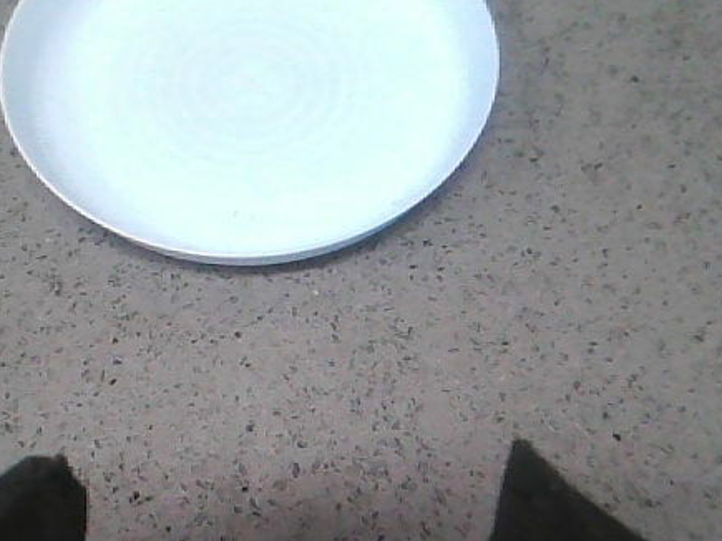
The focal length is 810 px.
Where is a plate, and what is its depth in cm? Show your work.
Position in the image: (224, 116)
Opposite edges: (5, 117), (485, 117)
Size in the image = 485 − 5 = 480 px
True size ≈ 17.1 cm
Depth = focal length × true size / size in the image = 810 × 17.1 / 480 = 28.9 cm
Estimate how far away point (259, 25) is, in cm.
33.6
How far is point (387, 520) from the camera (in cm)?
24.5
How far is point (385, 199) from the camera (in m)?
0.29
